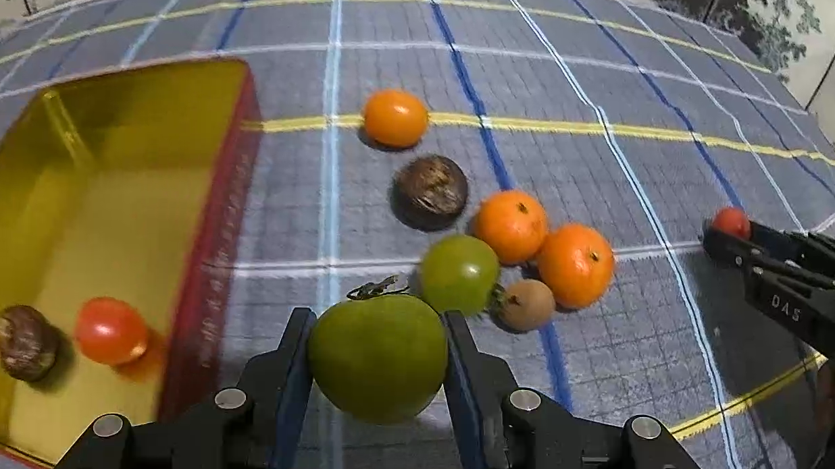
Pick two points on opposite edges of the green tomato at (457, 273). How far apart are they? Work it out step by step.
Physical size ~ 3.4 cm
Opposite edges: (419, 269), (497, 279)
Size in pixels = sqrt((497 - 419)**2 + (279 - 269)**2) = 79 px
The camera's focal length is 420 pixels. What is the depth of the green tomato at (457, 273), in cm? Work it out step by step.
Distance from the camera = focal length * physical size / size in pixels = 420 * 3.4 / 79 = 18.1 cm
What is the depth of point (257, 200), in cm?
22.7
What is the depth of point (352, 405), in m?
0.098
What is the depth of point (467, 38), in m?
0.354
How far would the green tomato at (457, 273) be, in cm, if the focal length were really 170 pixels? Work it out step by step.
Distance from the camera = focal length * physical size / size in pixels = 170 * 3.4 / 79 = 7.3 cm
